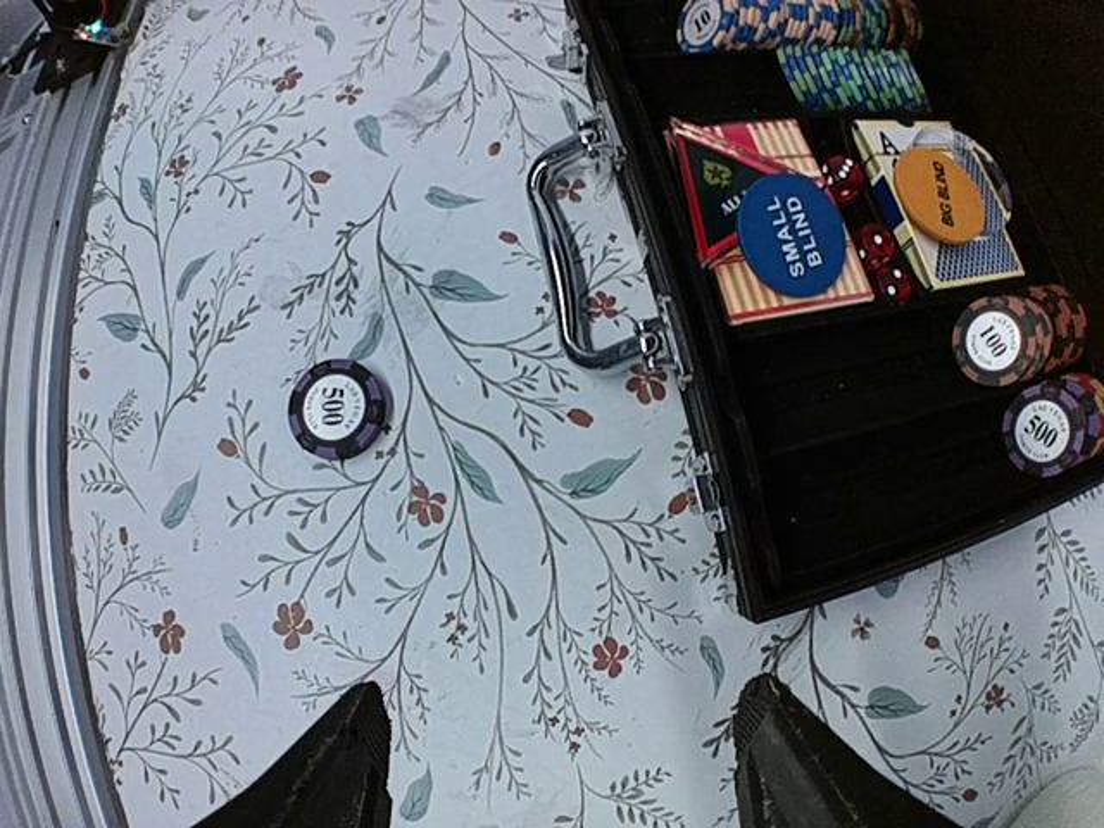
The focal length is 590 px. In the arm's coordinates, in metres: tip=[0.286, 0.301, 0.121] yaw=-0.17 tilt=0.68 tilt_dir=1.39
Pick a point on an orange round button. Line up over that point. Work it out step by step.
Orange round button: pixel (940, 199)
Where the gripper would land: (560, 630)
Offset right in the picture: about 0.167 m
Offset up in the picture: about 0.162 m
Picture right, in the arm's axes = (cos(yaw), sin(yaw)) = (cos(-0.17), sin(-0.17)) = (0.986, -0.169)
Picture up, in the arm's axes = (-sin(yaw), cos(yaw)) = (0.169, 0.986)
Move = offset right * picture right + offset up * picture up = 0.167 * (0.986, -0.169) + 0.162 * (0.169, 0.986) = (0.192, 0.132) m
Target = tip + move = (0.286, 0.301) + (0.192, 0.132) = (0.478, 0.433) m
Distance to move = sqrt(0.192^2 + 0.132^2) = 0.233 m
Lined up before the move (within 0.02 m)? 0.233 >= 0.02, so no
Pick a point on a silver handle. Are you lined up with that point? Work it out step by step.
Silver handle: pixel (589, 142)
Where the gripper would land: (560, 630)
Offset right in the picture: about 0.017 m
Offset up in the picture: about 0.191 m
Picture right, in the arm's axes = (cos(yaw), sin(yaw)) = (cos(-0.17), sin(-0.17)) = (0.986, -0.169)
Picture up, in the arm's axes = (-sin(yaw), cos(yaw)) = (0.169, 0.986)
Move = offset right * picture right + offset up * picture up = 0.017 * (0.986, -0.169) + 0.191 * (0.169, 0.986) = (0.049, 0.185) m
Target = tip + move = (0.286, 0.301) + (0.049, 0.185) = (0.335, 0.486) m
Distance to move = sqrt(0.049^2 + 0.185^2) = 0.191 m
Lined up (within 0.02 m)? 0.191 >= 0.02, so no
